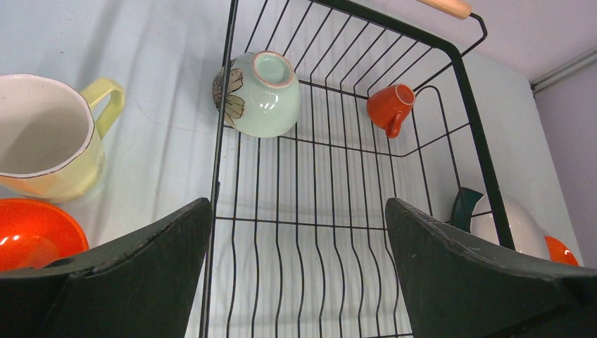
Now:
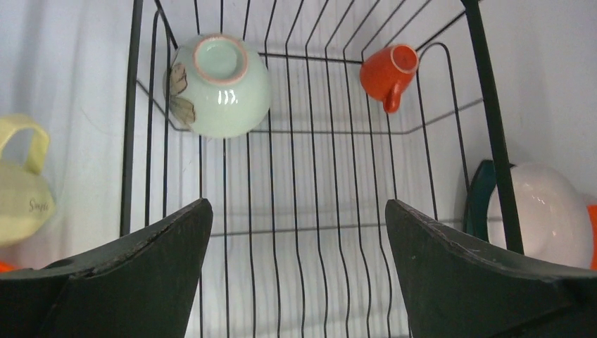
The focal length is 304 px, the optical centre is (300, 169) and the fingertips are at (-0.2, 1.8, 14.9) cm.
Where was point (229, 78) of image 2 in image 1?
[278, 84]
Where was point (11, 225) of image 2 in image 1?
[79, 179]
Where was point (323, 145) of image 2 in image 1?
[338, 159]
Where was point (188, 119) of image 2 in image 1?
[234, 115]
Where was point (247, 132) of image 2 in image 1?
[279, 136]
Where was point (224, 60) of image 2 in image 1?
[274, 70]
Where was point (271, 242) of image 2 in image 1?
[294, 237]
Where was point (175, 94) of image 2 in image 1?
[229, 92]
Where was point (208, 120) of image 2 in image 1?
[251, 117]
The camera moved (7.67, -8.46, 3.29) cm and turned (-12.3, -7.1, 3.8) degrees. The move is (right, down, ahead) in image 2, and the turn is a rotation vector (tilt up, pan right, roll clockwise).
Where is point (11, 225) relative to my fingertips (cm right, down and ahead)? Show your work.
In image 1: (79, 179)
Lens distortion: small
Corrected for the turn = (79, 179) rotated by (12.3, 7.1, -3.8) degrees = (129, 127)
Disparity in x = 129 − 11 = 118 px
Pixels from centre = 129 − 300 = -171 px
Depth = (focal length × move right − pixels from centre × move ahead) / disparity = (304 × 7.67 − (-171) × 3.29) / 118 = (2331.68 − (-562.59)) / 118 = 2894.27 / 118 = 24.5 cm
Right of the camera ≈ -23.6 cm
Down from the camera ≈ 4.6 cm
Offset = (right, down, depth) − fingertips = (-23.6, 4.6, 24.5) − (-0.2, 1.8, 14.9) = (-23.4, 2.8, 9.6) cm
Would the fingertips close on that exact spot? no
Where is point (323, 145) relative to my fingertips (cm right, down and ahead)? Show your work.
In image 1: (338, 159)
Lens distortion: small
Corrected for the turn = (338, 159) rotated by (12.3, 7.1, -3.8) degrees = (376, 87)
Disparity in y = 87 − 145 = -58 px
Pixels from centre = 87 − 169 = -82 px
Depth = (focal length × move down − pixels from centre × move ahead) / disparity = (304 × (-8.46) − (-82) × 3.29) / (-58) = (-2571.84 − (-269.78)) / (-58) = -2302.06 / (-58) = 39.7 cm
Right of the camera = (x − centre x) × depth / focal length = (323 − 300) × 39.7 / 304 = 3.0 cm
Down from the camera = (y − centre y) × depth / focal length = (145 − 169) × 39.7 / 304 = -3.1 cm
Offset = (right, down, depth) − fingertips = (3.0, -3.1, 39.7) − (-0.2, 1.8, 14.9) = (3.2, -4.9, 24.8) cm
Would the fingertips close on that exact spot? no
